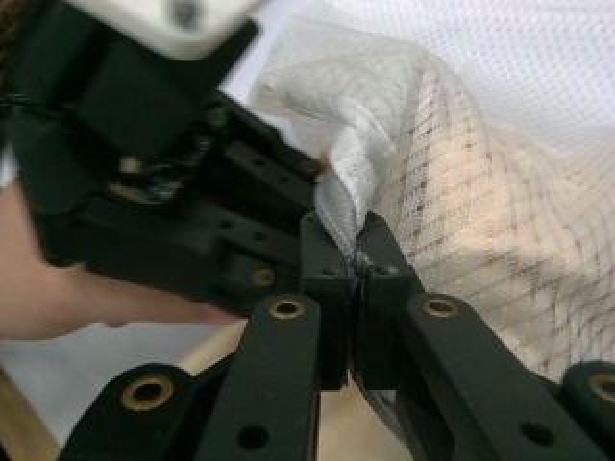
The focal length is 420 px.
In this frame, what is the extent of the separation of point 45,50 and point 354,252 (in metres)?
0.084

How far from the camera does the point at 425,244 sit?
0.397 feet

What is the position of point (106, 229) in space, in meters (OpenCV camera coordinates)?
(-0.050, 0.000, 0.104)

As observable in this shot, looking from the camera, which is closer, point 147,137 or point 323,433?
point 147,137

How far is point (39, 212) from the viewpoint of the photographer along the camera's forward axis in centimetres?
10.0

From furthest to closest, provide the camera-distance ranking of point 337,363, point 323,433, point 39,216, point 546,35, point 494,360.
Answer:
point 546,35 > point 323,433 > point 39,216 > point 337,363 > point 494,360

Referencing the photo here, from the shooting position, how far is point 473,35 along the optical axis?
26.6cm

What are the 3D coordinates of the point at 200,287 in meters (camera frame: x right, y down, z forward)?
(-0.030, 0.016, 0.117)

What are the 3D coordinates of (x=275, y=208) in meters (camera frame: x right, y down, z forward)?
(-0.011, -0.007, 0.140)

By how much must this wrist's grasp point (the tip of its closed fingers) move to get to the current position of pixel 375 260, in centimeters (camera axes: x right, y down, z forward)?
(0.3, -0.3, -3.0)

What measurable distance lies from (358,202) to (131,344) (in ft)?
0.757

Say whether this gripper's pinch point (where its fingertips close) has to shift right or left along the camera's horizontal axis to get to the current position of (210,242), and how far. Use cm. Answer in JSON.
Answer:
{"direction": "left", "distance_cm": 3.6}

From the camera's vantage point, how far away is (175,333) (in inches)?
10.32

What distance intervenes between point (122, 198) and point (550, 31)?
27.0 cm

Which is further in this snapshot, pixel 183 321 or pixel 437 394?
pixel 183 321

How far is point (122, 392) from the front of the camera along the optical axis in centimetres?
5.7

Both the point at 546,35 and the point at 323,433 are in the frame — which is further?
the point at 546,35

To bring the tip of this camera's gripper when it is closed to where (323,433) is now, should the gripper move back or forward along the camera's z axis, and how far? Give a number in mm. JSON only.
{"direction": "forward", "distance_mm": 91}

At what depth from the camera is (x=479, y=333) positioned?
0.216 ft

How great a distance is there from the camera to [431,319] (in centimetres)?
6.9

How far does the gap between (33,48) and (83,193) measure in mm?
35

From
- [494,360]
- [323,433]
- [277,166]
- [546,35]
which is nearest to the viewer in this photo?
[494,360]

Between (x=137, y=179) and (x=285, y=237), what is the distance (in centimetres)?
4.4

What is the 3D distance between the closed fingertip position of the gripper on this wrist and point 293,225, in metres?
0.036

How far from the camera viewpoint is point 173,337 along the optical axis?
0.261 meters

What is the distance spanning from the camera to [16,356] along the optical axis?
30.0 centimetres
